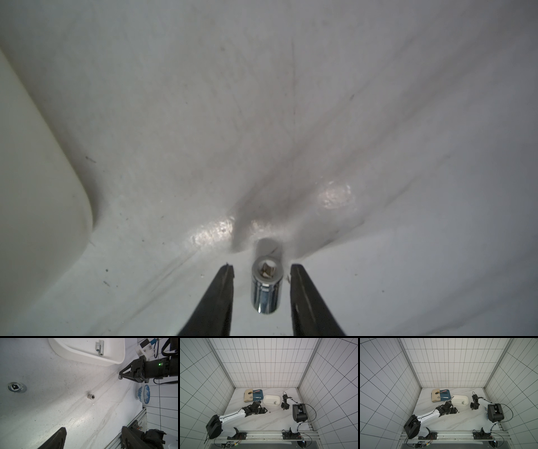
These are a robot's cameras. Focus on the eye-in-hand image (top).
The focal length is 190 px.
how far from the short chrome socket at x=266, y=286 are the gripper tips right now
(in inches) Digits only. 0.2
